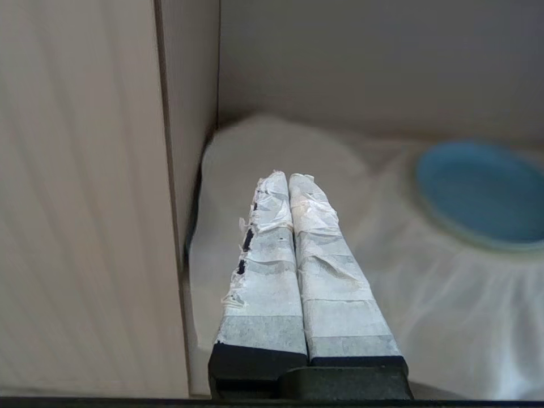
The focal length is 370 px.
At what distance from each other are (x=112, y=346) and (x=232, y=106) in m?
0.441

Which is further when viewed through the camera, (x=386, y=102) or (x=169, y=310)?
(x=386, y=102)

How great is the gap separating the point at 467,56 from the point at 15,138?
0.626 meters

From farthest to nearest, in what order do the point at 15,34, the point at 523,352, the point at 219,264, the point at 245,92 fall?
the point at 245,92
the point at 523,352
the point at 219,264
the point at 15,34

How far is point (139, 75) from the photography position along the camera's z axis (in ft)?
0.796

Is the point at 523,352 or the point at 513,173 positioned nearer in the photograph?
the point at 523,352

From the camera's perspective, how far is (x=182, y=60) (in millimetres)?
302

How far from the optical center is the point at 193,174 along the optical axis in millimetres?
435

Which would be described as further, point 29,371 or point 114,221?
point 29,371

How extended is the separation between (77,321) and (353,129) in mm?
545

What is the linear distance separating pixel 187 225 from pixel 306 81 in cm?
34.3

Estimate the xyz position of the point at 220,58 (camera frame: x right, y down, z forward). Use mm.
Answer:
(-85, -242, 607)

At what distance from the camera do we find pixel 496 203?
521mm

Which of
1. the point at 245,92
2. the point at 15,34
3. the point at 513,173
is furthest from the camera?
the point at 245,92

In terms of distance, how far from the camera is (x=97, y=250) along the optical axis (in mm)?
371

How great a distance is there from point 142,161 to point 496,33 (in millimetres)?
566

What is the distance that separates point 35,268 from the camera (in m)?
0.395

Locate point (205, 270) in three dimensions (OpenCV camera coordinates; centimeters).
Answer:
(-7.8, 7.7, 42.9)

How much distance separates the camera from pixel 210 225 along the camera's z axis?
0.437 metres

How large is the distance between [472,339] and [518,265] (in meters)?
0.112

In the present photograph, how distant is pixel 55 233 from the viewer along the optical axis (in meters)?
0.354

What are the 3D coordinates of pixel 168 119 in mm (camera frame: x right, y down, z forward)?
(-79, -65, 278)

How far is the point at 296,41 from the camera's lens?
22.96 inches
